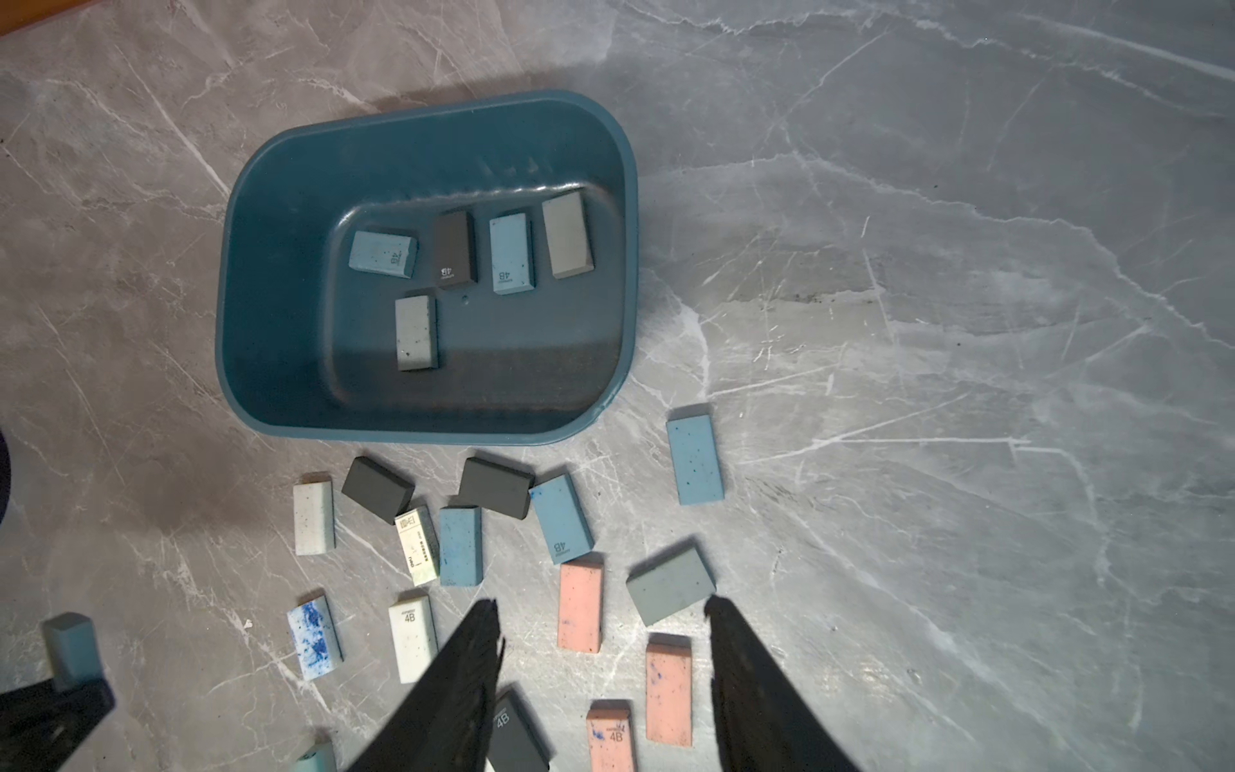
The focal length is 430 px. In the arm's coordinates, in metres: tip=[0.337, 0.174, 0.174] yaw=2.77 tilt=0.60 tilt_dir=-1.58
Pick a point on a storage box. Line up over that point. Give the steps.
Storage box: pixel (428, 435)
Spot straight below the gripper: (671, 498)
Offset right in the picture ≈ -0.113 m
Offset up in the picture ≈ 0.034 m
Picture right, in the arm's axes = (cos(yaw), sin(yaw)) = (cos(2.77), sin(2.77)) = (-0.932, 0.363)
Picture up, in the arm's axes = (-sin(yaw), cos(yaw)) = (-0.363, -0.932)
Move = offset right · picture right + offset up · picture up = -0.113 · (-0.932, 0.363) + 0.034 · (-0.363, -0.932) = (0.093, -0.073) m
Target = tip + move = (0.337, 0.174) + (0.093, -0.073) = (0.430, 0.101) m
Distance to move = √(0.093² + (-0.073)²) = 0.118 m
Lined up already (within 0.02 m)? 0.118 ≥ 0.02, so no
